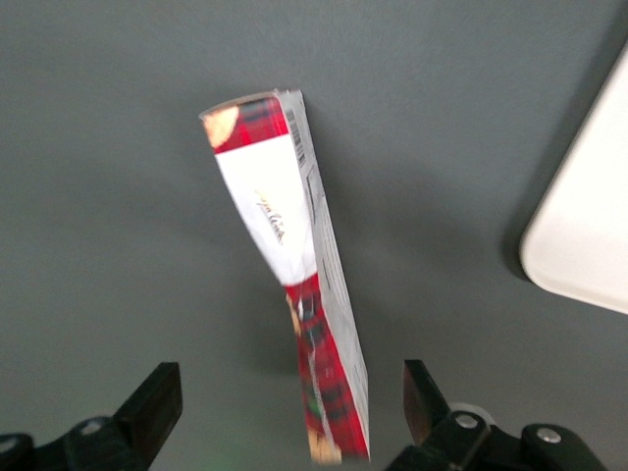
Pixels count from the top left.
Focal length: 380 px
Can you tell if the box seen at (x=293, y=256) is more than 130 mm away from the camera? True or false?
true

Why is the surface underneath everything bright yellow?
It's actually grey, not yellow.

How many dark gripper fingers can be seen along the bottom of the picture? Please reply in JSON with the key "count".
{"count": 2}

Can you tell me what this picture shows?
A narrow carton with white panels and red plaid patterning lies on a grey surface, with black gripper fingers below it and part of a pale, round-cornered object at the right.

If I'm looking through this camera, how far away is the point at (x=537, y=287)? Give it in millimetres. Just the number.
286

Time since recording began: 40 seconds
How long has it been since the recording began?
It has been 40 seconds since the recording began.

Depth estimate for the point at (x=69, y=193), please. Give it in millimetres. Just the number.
296

